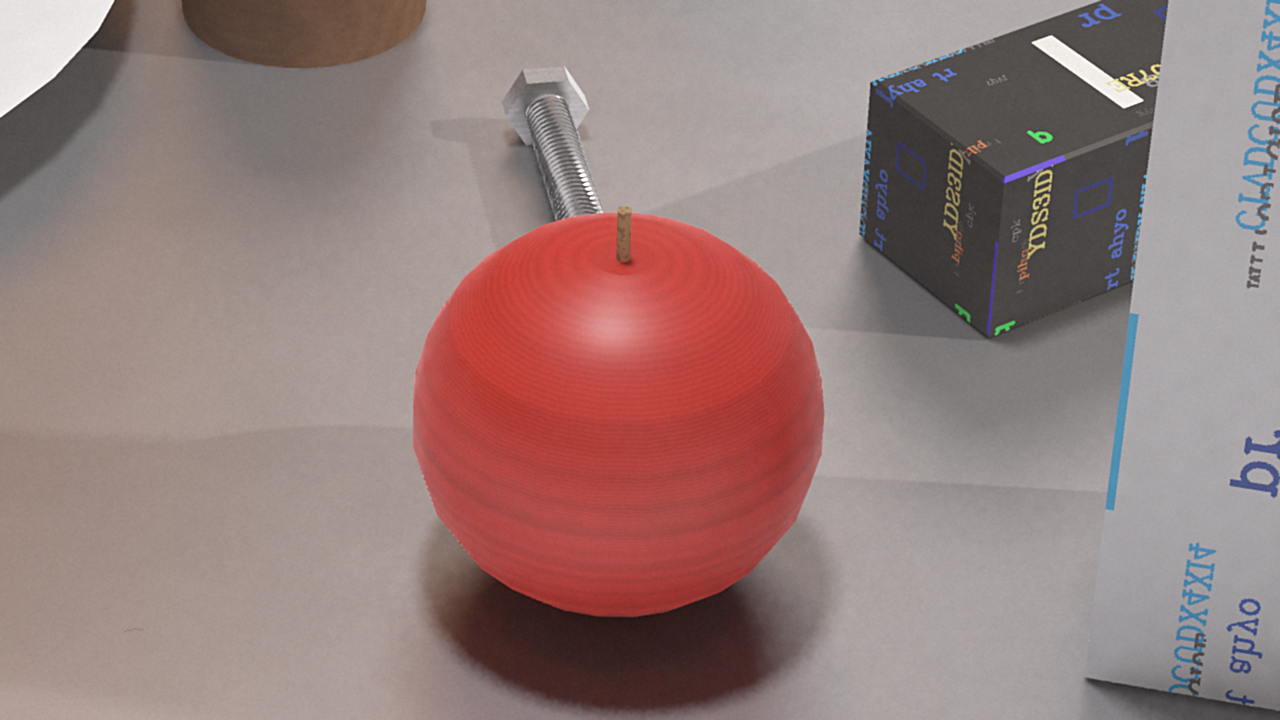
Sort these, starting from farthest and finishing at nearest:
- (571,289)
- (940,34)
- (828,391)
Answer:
(940,34), (828,391), (571,289)

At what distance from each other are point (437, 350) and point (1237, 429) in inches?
5.53

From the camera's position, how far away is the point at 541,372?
2.222 feet

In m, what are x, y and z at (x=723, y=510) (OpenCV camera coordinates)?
(0.014, 0.026, 0.683)

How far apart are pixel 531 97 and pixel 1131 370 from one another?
0.209 m

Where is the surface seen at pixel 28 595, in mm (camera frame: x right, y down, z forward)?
(-111, 43, 718)

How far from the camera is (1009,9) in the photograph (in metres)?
0.895

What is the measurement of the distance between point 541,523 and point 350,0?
21.3cm

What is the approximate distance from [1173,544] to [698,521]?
83 mm

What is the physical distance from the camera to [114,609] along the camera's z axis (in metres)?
0.715

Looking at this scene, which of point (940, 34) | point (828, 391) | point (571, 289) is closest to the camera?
point (571, 289)

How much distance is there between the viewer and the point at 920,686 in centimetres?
70.5

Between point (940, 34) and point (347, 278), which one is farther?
point (940, 34)

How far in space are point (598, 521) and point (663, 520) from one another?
0.011 m

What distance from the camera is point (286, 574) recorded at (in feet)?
2.378

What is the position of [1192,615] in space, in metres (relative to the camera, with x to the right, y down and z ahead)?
(0.097, 0.045, 0.693)

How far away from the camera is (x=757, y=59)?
875 mm

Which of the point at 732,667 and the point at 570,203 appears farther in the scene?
the point at 570,203

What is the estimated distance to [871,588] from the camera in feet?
2.383

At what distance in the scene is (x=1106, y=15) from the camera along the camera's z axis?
81.9 cm

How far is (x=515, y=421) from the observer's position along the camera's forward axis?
67.8 cm

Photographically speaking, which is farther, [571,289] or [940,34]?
[940,34]

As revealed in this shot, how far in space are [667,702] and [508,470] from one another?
2.11 inches
